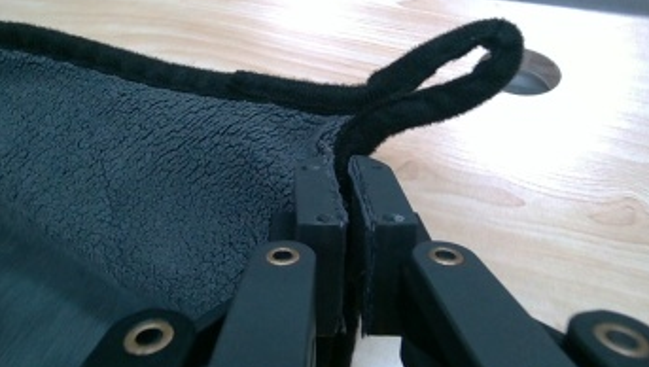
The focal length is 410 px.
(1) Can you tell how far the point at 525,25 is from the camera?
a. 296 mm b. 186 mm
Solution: a
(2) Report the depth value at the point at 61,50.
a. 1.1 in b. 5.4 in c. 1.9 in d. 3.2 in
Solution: b
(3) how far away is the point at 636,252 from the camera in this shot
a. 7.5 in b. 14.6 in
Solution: a
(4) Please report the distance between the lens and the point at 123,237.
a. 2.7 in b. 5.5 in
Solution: b
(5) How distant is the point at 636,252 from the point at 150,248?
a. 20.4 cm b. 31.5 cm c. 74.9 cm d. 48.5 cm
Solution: a
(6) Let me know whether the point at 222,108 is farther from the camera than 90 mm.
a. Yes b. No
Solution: a
